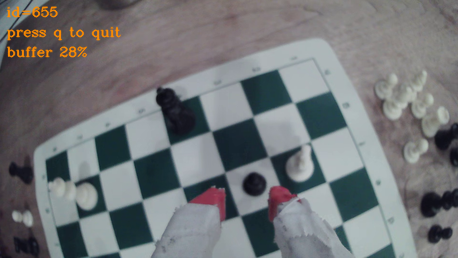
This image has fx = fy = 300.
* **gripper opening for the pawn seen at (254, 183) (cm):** 1.9
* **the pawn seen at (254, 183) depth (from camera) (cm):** 21.9
